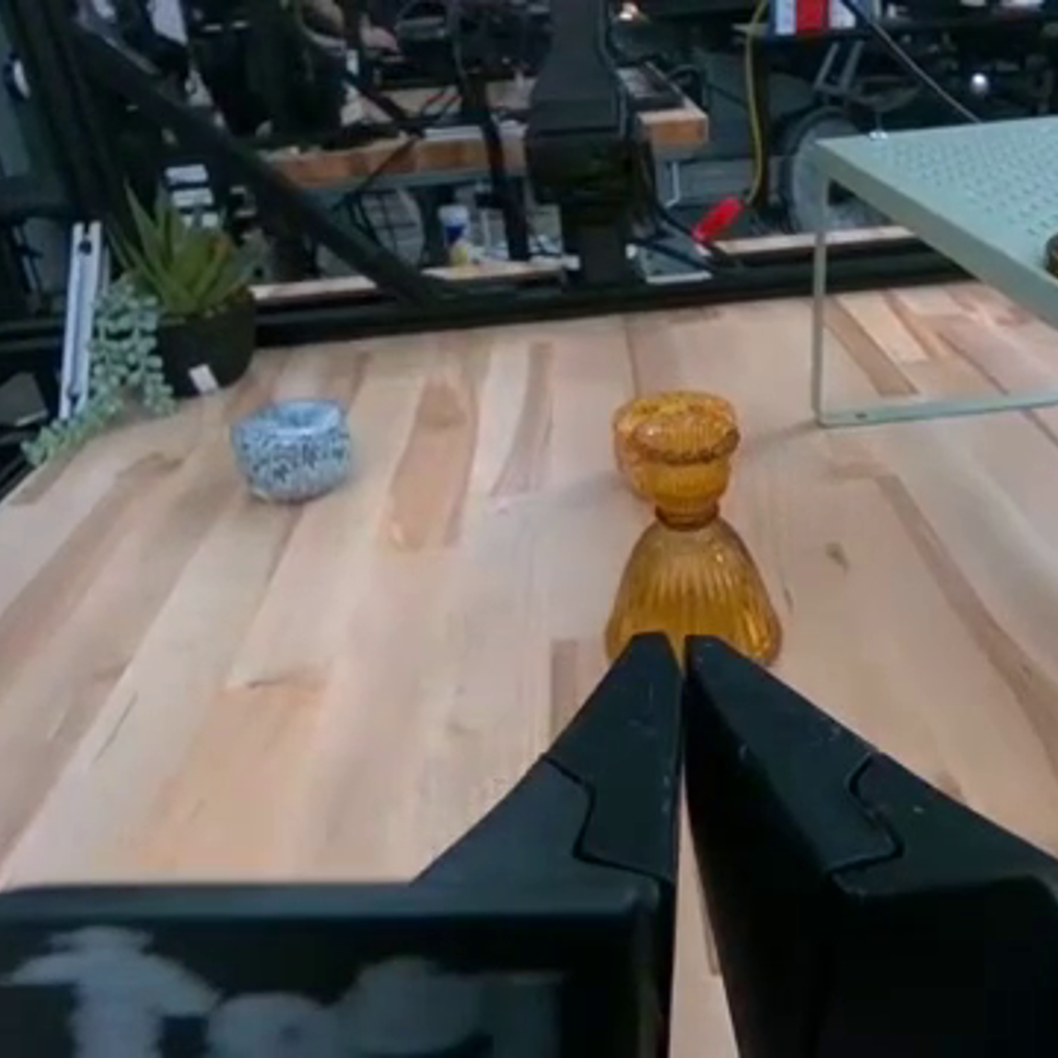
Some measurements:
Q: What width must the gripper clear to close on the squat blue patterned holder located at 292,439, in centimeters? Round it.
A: Best guess: 6cm.
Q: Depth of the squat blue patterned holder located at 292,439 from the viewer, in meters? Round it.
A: I'd estimate 0.51m.
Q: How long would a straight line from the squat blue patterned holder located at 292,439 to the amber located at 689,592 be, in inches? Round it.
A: About 10in apart.
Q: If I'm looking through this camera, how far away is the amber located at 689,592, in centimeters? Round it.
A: Roughly 37cm from the viewpoint.
